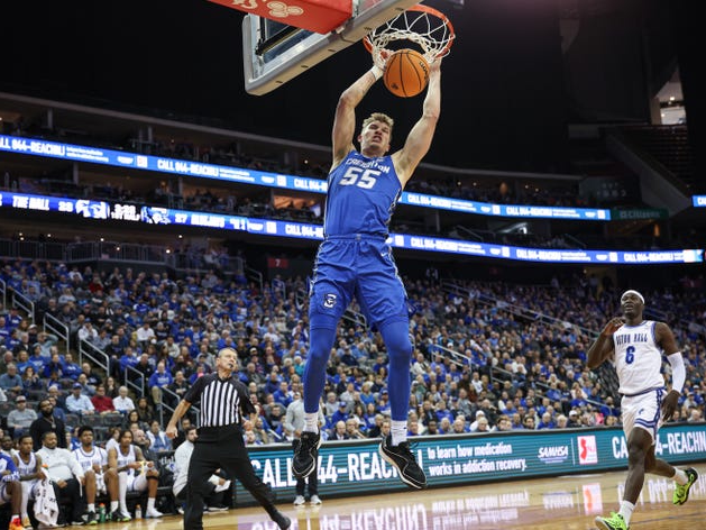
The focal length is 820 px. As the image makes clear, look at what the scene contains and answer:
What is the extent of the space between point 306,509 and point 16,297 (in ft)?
39.8

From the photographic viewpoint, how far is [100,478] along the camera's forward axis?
12.9 metres

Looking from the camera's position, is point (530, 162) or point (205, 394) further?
point (530, 162)

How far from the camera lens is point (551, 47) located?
44317mm

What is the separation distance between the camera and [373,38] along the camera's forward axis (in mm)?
6708

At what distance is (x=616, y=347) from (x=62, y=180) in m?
25.4

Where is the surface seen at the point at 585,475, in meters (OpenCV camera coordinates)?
(5.50, 4.99, 19.44)

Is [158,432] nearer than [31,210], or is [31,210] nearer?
[158,432]

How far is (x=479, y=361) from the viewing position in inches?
1034

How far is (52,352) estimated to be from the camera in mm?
17087

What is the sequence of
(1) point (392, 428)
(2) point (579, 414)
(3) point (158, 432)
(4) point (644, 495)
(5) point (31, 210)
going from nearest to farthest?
(1) point (392, 428), (4) point (644, 495), (3) point (158, 432), (2) point (579, 414), (5) point (31, 210)

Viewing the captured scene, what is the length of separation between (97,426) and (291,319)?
1023cm

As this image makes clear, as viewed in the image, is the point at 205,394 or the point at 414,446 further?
the point at 414,446

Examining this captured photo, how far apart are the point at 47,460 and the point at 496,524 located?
702cm

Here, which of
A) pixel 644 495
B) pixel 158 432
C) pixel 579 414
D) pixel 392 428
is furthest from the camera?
pixel 579 414

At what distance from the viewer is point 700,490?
12.7 meters

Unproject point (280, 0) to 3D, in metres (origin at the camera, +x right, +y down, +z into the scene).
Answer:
(-0.53, -1.93, 5.97)

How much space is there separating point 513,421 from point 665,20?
1398 inches

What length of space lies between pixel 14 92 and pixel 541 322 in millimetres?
21818

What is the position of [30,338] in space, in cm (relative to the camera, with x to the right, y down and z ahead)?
(-703, 161, 1785)

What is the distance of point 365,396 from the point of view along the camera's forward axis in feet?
61.6

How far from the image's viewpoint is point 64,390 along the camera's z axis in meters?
16.1

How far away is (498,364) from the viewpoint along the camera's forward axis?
2594 centimetres
